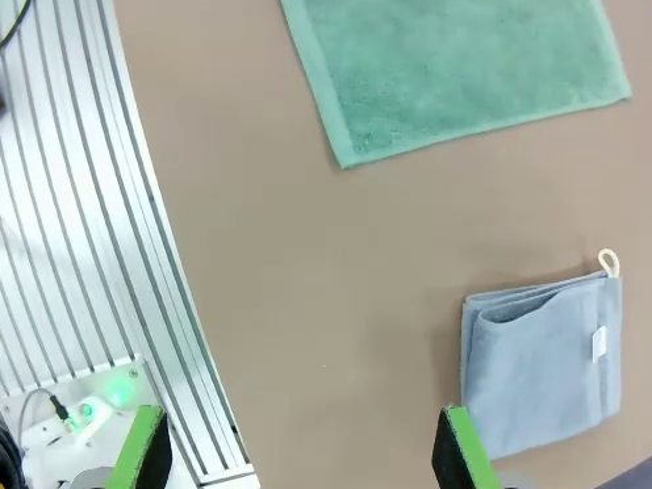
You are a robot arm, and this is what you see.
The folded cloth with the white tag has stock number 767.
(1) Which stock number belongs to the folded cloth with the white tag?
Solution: Its stock number is 767.
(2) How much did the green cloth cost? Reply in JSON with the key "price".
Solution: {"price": "can't tell from the photo"}
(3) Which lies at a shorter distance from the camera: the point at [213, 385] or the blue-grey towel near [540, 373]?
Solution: blue-grey towel near [540, 373]
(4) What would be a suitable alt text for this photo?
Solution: Two cloths lie on a brown surface beside a grooved metal panel, with gripper fingers at the bottom edge.
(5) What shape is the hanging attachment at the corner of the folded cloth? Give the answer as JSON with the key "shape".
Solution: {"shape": "loop"}
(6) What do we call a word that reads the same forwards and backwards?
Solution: Such a word is called a palindrome.
